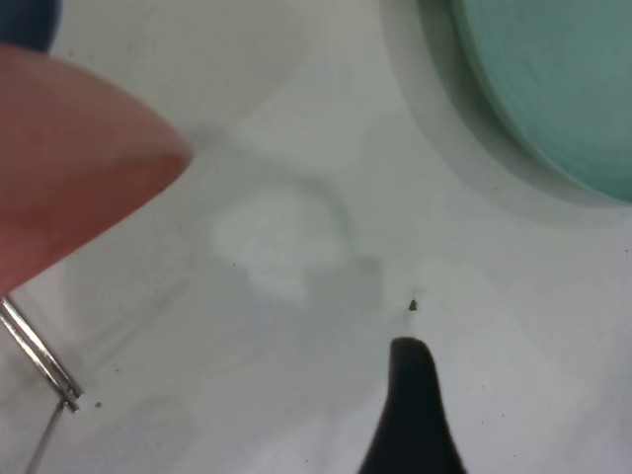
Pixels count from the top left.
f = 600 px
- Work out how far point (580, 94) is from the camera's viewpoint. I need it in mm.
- ~269 mm
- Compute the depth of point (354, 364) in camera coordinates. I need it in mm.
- ~249 mm
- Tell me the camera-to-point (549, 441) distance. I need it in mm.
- ~283 mm
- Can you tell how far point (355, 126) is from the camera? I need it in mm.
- ~245 mm
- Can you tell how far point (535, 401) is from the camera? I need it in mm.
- ~279 mm
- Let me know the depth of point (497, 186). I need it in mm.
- ~267 mm
